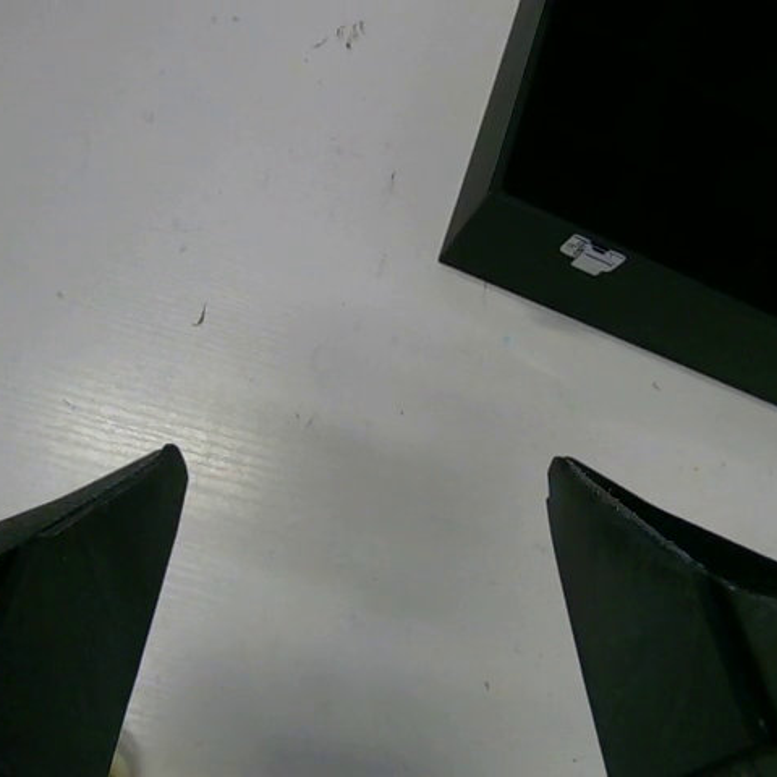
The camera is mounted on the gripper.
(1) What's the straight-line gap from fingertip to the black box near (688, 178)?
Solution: 13.5 inches.
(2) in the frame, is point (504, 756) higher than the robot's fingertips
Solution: No.
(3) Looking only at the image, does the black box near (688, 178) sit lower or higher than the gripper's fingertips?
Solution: Higher.
